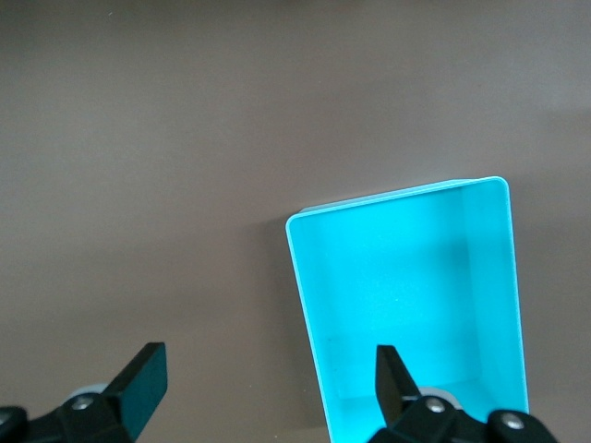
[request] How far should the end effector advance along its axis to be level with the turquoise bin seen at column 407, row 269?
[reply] 33.1 cm
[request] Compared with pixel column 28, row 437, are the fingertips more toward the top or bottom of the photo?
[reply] Top
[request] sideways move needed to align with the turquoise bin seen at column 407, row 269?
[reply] Right 16.8 cm
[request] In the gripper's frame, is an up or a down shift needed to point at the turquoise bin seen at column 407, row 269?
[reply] Down
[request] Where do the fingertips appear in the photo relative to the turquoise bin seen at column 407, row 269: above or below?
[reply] Below
